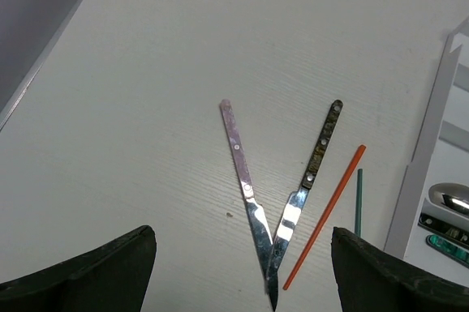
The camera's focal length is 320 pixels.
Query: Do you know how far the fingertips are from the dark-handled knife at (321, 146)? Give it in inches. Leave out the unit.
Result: 10
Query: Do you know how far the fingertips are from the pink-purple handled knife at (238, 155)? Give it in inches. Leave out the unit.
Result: 8
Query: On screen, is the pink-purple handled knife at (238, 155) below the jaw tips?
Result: no
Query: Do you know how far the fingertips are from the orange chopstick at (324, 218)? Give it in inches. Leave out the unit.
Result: 9
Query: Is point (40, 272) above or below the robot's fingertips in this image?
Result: below
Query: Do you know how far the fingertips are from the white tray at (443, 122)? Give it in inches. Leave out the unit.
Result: 13
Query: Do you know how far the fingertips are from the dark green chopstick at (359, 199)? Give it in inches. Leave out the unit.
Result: 10
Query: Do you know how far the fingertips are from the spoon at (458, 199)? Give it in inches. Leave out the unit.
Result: 13
